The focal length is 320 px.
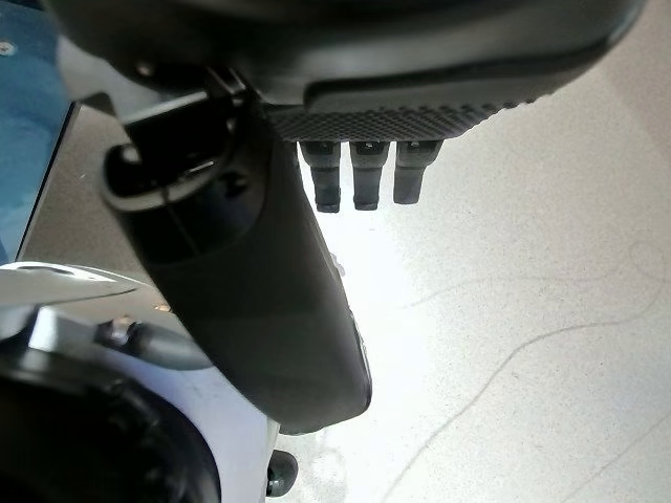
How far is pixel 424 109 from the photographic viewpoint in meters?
0.062

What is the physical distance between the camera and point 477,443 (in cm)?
58.9

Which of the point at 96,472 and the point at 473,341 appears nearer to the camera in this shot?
the point at 96,472

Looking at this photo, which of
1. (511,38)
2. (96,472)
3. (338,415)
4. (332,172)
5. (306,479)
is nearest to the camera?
(511,38)

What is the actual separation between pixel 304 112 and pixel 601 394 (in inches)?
31.57

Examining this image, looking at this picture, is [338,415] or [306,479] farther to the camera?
[306,479]

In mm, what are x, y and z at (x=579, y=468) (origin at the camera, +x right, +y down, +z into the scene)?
(456, 391, 589)

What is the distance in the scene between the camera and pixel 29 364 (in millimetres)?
81

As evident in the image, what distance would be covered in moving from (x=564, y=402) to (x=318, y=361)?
722 millimetres

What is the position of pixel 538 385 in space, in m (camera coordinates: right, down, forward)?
(0.386, 0.237, 0.605)

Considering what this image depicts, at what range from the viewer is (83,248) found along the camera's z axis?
23.47 inches

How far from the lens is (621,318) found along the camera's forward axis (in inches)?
24.71

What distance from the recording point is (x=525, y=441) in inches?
23.28

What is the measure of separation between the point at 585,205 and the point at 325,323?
788 mm

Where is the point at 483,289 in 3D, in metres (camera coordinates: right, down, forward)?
(0.292, 0.057, 0.624)

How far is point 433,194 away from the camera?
64.8 centimetres

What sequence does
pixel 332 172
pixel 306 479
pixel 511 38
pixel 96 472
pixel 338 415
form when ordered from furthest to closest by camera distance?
pixel 306 479 → pixel 332 172 → pixel 338 415 → pixel 96 472 → pixel 511 38

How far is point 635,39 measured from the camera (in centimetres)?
71.4

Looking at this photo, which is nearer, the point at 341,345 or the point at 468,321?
the point at 341,345

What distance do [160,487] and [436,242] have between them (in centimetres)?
61.6

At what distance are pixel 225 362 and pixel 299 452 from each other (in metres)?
0.613

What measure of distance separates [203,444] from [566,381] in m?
0.725

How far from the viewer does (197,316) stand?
6.3 cm
